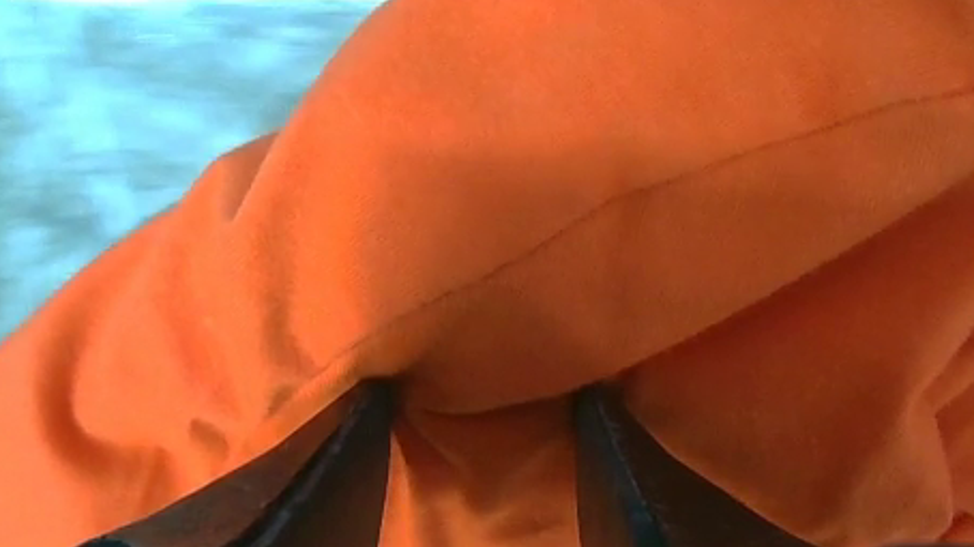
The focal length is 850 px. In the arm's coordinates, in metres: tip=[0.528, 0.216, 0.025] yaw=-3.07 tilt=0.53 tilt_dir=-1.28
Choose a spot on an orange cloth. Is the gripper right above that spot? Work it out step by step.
Orange cloth: at (771, 131)
Spot straight below the gripper: (478, 398)
Gap right in the picture ~ 0.044 m
Gap up in the picture ~ 0.049 m
Picture right, in the arm's axes = (cos(yaw), sin(yaw)) = (cos(-3.07), sin(-3.07)) = (-0.997, -0.072)
Picture up, in the arm's axes = (-sin(yaw), cos(yaw)) = (0.072, -0.997)
Move = gap right * picture right + gap up * picture up = 0.044 * (-0.997, -0.072) + 0.049 * (0.072, -0.997) = (-0.040, -0.052) m
Target = tip + move = (0.528, 0.216) + (-0.040, -0.052) = (0.488, 0.164) m
Length of the move = sqrt((-0.040)**2 + (-0.052)**2) = 0.066 m
Lined up (within 0.02 m)? 0.066 >= 0.02, so no
